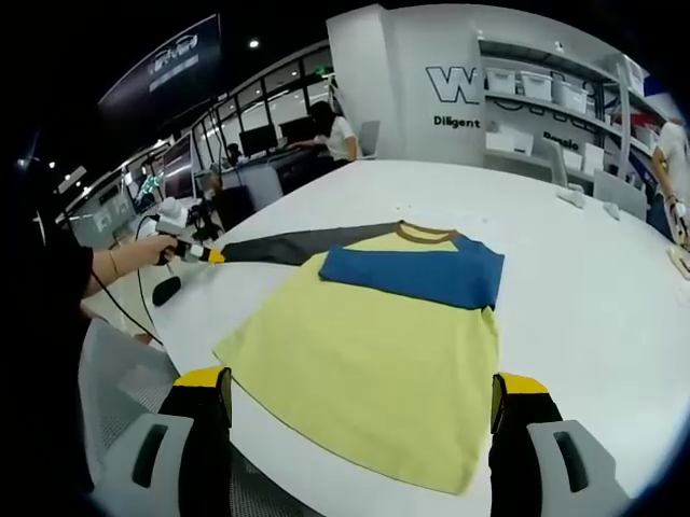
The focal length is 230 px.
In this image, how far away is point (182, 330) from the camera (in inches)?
12.78

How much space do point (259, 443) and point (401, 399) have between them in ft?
0.544

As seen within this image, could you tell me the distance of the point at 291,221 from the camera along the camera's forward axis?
61.0 cm

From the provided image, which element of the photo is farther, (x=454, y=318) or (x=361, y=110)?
(x=361, y=110)

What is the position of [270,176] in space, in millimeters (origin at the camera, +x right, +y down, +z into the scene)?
(-869, -932, 2009)

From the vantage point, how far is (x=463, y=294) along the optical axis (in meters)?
0.304

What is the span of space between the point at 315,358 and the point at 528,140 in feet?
8.036

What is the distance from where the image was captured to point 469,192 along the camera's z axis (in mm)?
626

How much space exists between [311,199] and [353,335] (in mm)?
568

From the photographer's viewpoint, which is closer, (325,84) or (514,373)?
(514,373)

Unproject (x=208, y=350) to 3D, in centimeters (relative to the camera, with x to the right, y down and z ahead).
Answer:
(-23.4, 12.8, 28.6)

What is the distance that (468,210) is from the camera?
52.5 cm

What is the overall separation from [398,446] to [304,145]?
103.05 inches

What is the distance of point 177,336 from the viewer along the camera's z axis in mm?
312

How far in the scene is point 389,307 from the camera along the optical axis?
313mm

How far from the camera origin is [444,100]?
186.7 centimetres

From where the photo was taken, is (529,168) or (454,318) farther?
(529,168)
